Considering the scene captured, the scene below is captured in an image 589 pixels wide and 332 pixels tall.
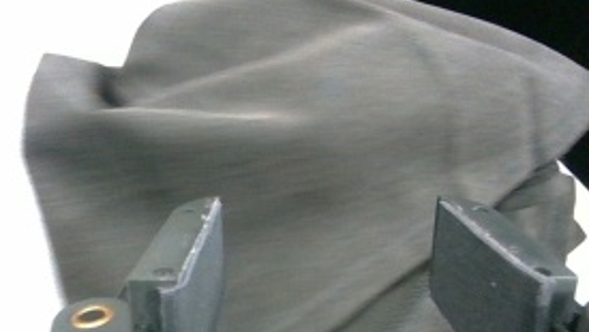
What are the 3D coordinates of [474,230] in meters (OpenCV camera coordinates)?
(0.035, 0.013, 0.089)

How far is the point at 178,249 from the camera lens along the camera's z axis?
0.082m

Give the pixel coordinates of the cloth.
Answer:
(320,125)

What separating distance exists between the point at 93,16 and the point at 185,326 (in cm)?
31.8

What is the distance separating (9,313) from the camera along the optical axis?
0.208 meters

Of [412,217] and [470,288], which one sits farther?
[412,217]

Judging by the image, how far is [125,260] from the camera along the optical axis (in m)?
0.208

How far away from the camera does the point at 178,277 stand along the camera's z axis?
0.236 ft

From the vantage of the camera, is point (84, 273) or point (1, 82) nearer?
point (84, 273)

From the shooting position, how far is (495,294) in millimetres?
82

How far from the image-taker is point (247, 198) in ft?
0.694

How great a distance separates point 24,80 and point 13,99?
0.055 ft

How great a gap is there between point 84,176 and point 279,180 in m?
0.090

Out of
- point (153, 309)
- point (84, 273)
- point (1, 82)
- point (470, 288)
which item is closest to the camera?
point (153, 309)

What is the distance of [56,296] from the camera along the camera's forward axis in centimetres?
22.1

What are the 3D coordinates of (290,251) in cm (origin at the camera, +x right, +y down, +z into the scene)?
(-0.2, 4.0, 21.3)

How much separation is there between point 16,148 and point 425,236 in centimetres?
22.4

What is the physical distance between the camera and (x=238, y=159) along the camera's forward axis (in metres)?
0.210
